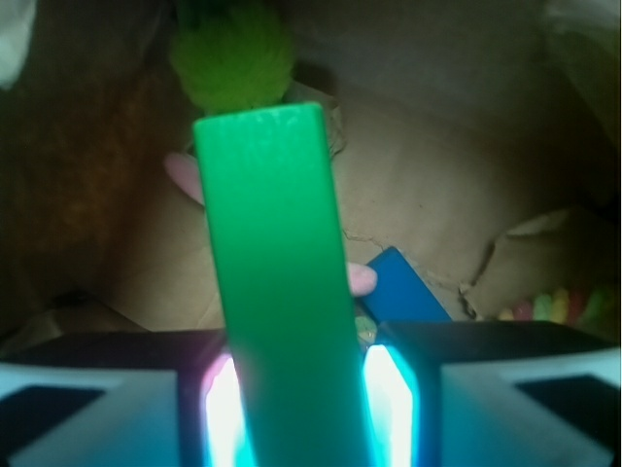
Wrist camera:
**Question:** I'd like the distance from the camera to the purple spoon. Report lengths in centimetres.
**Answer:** Not visible.

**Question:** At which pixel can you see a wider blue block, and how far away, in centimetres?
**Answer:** x=402, y=288, 16.5 cm

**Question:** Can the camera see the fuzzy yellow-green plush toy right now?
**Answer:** Yes.

